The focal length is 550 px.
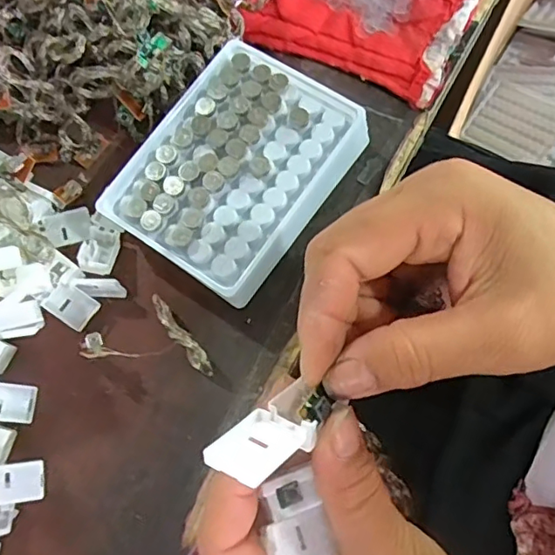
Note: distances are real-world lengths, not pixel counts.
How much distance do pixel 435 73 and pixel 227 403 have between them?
0.235 m

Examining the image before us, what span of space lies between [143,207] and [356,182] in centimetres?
12.5

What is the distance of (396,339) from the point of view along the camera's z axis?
0.175 meters

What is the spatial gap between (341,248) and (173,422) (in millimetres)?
171

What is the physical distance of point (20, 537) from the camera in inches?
11.26

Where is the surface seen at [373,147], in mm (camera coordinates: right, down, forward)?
(58, -79, 336)

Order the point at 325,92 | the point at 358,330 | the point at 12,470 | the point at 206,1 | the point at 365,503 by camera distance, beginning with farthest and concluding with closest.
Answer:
the point at 206,1 → the point at 325,92 → the point at 12,470 → the point at 358,330 → the point at 365,503

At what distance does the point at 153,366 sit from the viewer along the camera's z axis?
30.9cm

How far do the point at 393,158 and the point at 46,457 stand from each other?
260mm

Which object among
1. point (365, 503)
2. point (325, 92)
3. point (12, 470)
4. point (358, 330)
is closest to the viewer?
point (365, 503)

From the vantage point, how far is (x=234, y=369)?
0.997ft

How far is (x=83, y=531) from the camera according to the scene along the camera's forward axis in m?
0.286

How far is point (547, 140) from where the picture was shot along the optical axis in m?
0.724

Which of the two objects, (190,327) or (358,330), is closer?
(358,330)

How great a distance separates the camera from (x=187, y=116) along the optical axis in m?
0.321

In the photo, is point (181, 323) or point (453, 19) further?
point (453, 19)

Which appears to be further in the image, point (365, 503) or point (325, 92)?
point (325, 92)

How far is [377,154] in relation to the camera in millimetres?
334

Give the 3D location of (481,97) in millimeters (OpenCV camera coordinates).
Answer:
(292, -258, 791)

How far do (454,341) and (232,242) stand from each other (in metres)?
0.149

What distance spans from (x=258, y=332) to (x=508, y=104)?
2.058 ft

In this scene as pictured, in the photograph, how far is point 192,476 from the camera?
28.9 centimetres

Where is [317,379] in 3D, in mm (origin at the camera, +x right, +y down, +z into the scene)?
(13, 33, 179)
